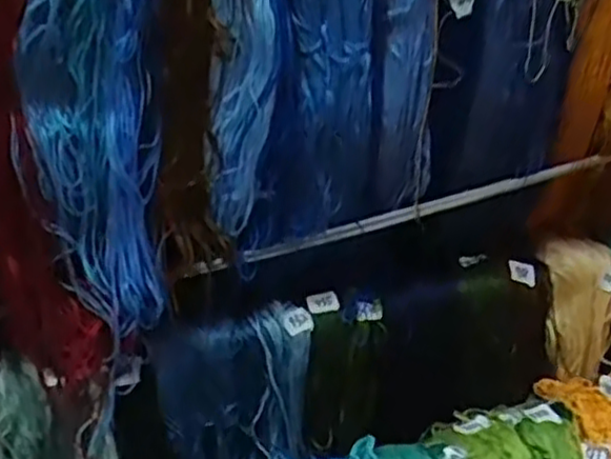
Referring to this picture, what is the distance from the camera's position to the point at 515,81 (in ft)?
1.952

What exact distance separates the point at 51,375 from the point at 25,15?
234 millimetres

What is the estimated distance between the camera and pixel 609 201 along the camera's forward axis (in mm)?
709

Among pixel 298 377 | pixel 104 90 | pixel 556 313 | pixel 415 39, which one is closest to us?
pixel 104 90

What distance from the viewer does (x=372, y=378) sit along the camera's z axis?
0.631 meters

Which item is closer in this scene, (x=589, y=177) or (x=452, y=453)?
(x=452, y=453)

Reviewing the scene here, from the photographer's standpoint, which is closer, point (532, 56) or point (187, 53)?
point (187, 53)

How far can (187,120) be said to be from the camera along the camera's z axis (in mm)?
515

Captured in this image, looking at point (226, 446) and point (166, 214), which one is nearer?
point (166, 214)

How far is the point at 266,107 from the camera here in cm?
51.7

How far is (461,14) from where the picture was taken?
1.826 ft

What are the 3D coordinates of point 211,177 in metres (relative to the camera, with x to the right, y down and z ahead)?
(-0.065, -0.036, 0.538)

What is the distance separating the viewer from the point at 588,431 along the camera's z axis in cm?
52.8

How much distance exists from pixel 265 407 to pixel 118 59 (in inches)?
11.23

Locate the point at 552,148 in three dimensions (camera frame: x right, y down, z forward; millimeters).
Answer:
(222, -72, 672)

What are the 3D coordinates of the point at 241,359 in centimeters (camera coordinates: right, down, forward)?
(-4.9, 10.1, 59.1)

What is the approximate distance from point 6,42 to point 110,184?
102mm

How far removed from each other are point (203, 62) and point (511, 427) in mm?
329

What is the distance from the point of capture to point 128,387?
0.553 metres

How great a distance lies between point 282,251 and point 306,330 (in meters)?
0.074

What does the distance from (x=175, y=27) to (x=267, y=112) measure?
8.0 centimetres

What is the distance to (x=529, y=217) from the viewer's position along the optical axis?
0.695 meters

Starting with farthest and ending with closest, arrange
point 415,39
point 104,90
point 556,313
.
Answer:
point 556,313
point 415,39
point 104,90
